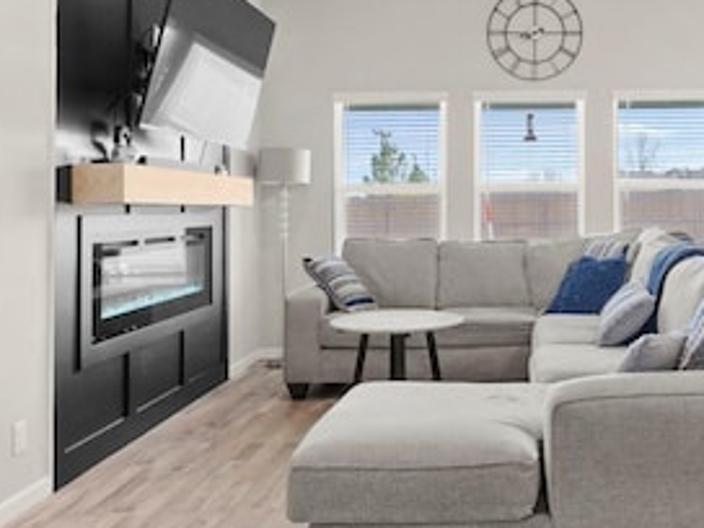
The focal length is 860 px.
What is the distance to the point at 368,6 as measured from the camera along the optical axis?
666 centimetres

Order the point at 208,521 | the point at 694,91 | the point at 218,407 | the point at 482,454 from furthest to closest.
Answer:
1. the point at 694,91
2. the point at 218,407
3. the point at 208,521
4. the point at 482,454

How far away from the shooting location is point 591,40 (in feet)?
20.8

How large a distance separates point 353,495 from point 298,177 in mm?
4315

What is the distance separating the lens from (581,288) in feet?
16.3

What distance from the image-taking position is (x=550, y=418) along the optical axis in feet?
7.32

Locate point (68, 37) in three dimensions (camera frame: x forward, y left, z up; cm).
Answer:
(394, 116, 97)

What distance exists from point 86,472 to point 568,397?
99.3 inches

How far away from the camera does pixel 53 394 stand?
12.6 feet

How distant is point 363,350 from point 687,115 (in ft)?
10.7

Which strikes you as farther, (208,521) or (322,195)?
(322,195)

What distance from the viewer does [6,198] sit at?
3.49 meters

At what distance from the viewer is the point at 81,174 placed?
153 inches

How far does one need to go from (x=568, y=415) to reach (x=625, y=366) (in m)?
0.43

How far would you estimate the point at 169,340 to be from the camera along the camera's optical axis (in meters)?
5.06

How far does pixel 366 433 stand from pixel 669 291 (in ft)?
5.71

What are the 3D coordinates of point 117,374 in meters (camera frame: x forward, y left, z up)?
(4.44, 1.05, -0.50)

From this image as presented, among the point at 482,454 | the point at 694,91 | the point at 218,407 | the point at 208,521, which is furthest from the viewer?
the point at 694,91

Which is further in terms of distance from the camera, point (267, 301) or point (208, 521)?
point (267, 301)

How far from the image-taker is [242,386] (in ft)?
18.9

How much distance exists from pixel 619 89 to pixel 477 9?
1.26 meters

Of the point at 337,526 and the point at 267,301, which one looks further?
the point at 267,301

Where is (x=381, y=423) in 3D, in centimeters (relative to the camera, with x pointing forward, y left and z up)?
(244, -9, -43)
